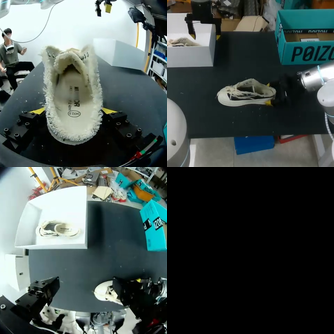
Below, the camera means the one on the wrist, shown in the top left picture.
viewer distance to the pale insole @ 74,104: 110 mm
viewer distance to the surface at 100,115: 76 mm
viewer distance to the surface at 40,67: 277 mm
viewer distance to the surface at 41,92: 152 mm
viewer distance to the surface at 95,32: 1204 mm
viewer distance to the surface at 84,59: 137 mm
